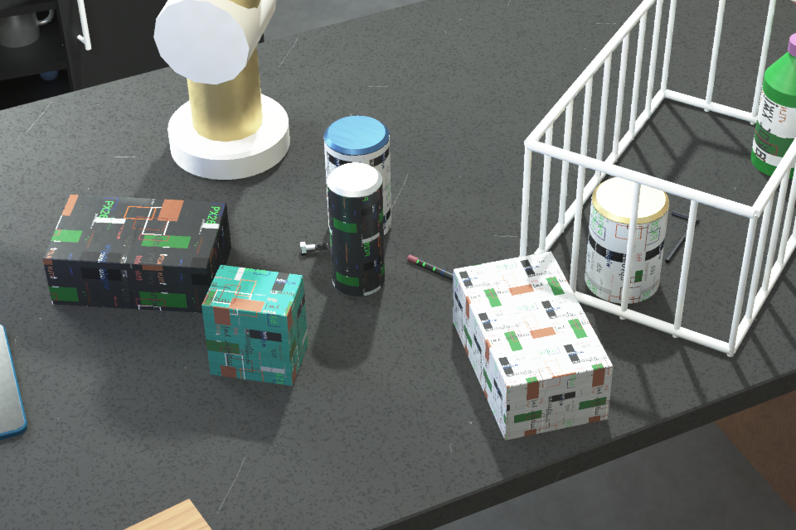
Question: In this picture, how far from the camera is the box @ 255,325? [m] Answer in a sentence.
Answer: The box @ 255,325 appears at a camera distance of 1.40 m.

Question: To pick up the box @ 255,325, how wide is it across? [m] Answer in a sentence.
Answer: A grasp on the box @ 255,325 requires a jaw opening of about 0.10 m.

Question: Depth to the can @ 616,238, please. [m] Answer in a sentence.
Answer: The camera depth at the can @ 616,238 is 1.47 m.

